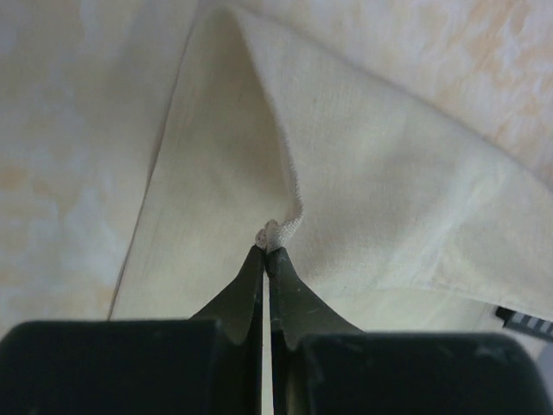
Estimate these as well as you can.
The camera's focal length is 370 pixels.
Given the spot at pixel (314, 169) and the spot at pixel (266, 237), return the one farther from the camera.
The spot at pixel (314, 169) is the more distant one.
Find the distance between the spot at pixel (465, 95) and the camera. Use cm.
The camera is 31.5cm from the spot at pixel (465, 95).
Camera-to-spot at pixel (193, 71) range, in cm?
The camera is 18.9cm from the spot at pixel (193, 71).
Which is closest to the camera between the spot at pixel (470, 322) and the spot at pixel (162, 69)?
the spot at pixel (162, 69)
Is the separation between the spot at pixel (261, 162) and the camera under 30cm? Return a boolean.
True
How far does the spot at pixel (314, 169) sit from the spot at pixel (465, 95), in cm?
About 16.7cm apart.
